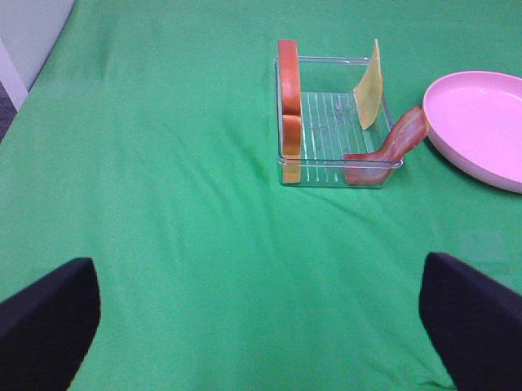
the bacon at [410, 129] left-right relation to gripper:
right
the bacon at [410, 129] depth (from camera):
41.6 cm
